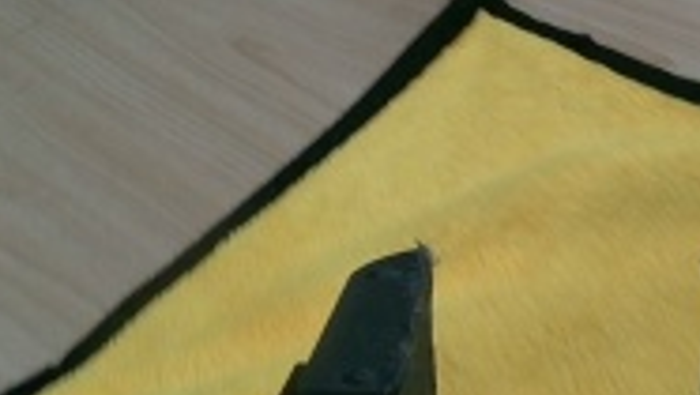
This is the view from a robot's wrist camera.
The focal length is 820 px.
Q: what is distance of the spot at pixel (592, 189) to the camera
Give it in inches. No need to be exact. Say it as you would aloud.
A: Nine inches
Q: Estimate depth: the spot at pixel (393, 88). Give it in inches. No need to be exact. Say it as you would aloud.
A: Eleven inches
Q: Would you say the spot at pixel (600, 141) sits under 5 inches away from the camera? Return a boolean.
A: False
Q: i need the depth for the spot at pixel (381, 99)
Give it in inches. No need to be exact. Say it as you would aloud.
A: Eleven inches
Q: Depth reading at the spot at pixel (291, 317)? Give it in inches. No need to be exact. Say it as you would aloud.
A: Nine inches
